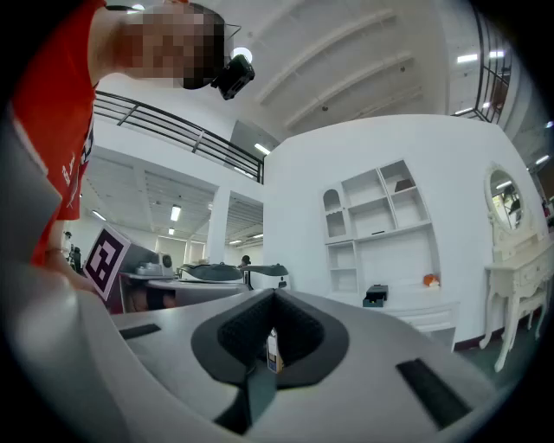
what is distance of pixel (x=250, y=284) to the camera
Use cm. about 141.9cm
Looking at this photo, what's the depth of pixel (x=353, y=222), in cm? about 121.5cm
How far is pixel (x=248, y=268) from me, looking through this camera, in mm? about 1527mm
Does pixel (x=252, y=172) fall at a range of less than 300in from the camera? yes
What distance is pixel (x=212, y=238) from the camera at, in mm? about 1814mm
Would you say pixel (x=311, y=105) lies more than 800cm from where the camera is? no
